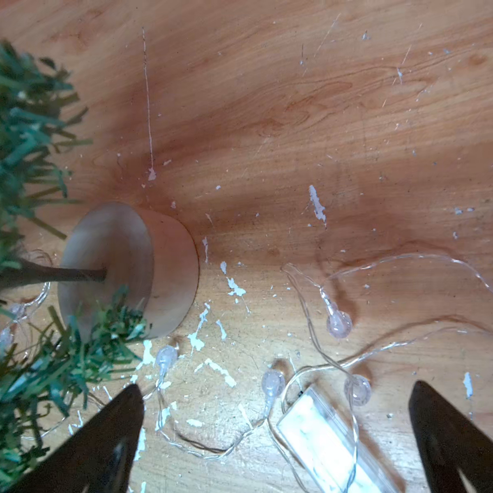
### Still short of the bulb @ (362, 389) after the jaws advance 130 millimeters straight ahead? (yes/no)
no

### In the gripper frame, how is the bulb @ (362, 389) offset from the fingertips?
0.053 meters to the right, then 0.073 meters down, then 0.058 meters forward

